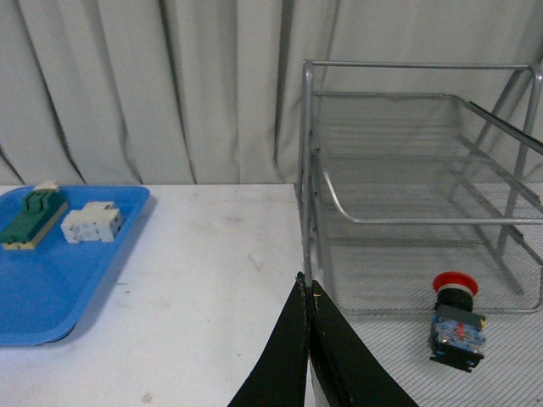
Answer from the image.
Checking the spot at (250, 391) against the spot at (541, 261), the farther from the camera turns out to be the spot at (541, 261).
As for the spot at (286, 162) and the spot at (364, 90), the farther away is the spot at (286, 162).
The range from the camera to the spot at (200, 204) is 620 mm.
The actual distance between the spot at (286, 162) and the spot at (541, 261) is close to 408 mm.
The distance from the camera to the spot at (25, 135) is 594 mm.
